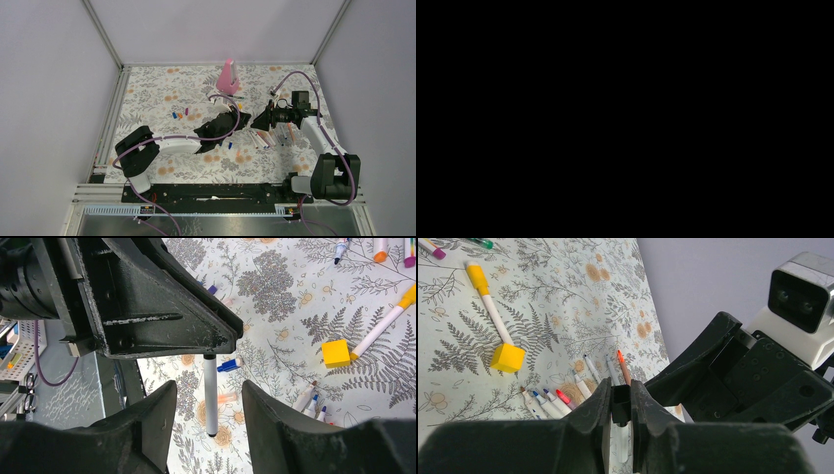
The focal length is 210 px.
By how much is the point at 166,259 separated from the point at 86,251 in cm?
4.6

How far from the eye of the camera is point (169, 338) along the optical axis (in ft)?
0.446

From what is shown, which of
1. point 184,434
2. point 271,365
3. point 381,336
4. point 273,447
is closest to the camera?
point 273,447

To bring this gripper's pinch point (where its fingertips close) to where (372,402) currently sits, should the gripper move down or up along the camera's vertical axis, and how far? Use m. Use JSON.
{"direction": "down", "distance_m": 0.029}

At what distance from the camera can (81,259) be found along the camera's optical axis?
11.6 centimetres

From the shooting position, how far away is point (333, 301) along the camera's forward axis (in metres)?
0.275

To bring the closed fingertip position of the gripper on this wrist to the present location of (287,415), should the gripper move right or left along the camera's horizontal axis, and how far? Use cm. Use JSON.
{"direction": "right", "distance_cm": 3.2}

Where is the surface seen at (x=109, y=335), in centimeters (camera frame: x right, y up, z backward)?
(-6.4, 1.4, -13.4)

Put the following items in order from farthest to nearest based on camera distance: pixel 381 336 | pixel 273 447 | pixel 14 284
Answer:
pixel 381 336
pixel 14 284
pixel 273 447

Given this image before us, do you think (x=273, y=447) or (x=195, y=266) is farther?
(x=195, y=266)

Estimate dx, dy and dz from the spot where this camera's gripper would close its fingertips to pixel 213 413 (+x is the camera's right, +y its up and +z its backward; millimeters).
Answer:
(4, -23, -11)

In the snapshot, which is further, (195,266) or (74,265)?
(195,266)

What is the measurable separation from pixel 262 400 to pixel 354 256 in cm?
28.5

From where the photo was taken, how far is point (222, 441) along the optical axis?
307 millimetres

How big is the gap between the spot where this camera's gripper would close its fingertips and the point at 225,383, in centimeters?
18.3

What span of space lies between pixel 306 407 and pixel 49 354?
82.0 centimetres

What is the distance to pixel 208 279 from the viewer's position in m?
0.407

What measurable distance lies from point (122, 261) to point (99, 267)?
0.014m

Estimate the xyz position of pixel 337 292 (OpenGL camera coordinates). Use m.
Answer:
(0.167, 0.086, -0.275)

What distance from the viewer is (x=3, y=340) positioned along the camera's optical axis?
72.9cm

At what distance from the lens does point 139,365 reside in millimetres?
449

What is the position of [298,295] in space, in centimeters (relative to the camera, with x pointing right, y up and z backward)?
(12.7, 9.0, -30.3)

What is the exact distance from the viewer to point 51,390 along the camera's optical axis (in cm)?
63.5

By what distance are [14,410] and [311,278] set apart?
0.998 metres

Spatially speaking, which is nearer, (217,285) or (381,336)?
(381,336)

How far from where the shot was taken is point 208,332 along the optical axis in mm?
127

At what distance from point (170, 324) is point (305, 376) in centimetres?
20.6
